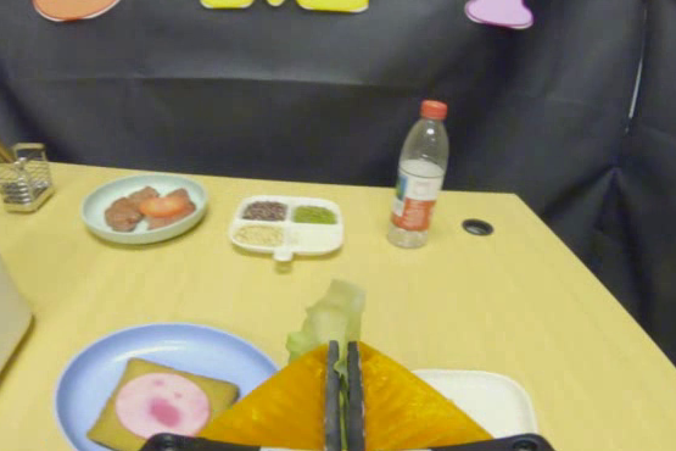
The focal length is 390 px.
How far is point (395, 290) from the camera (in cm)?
47.3
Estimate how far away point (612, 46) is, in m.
0.779
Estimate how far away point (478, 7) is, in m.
0.771
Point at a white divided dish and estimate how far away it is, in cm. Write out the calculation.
Position in the image: (303, 237)
Edges: (231, 225), (344, 232)
Size in pixels = √((344 - 231)² + (232 - 225)²) = 113 px
Physical size ≈ 16.7 cm
Depth = focal length × physical size / size in pixels = 390 × 16.7 / 113 = 57.6 cm
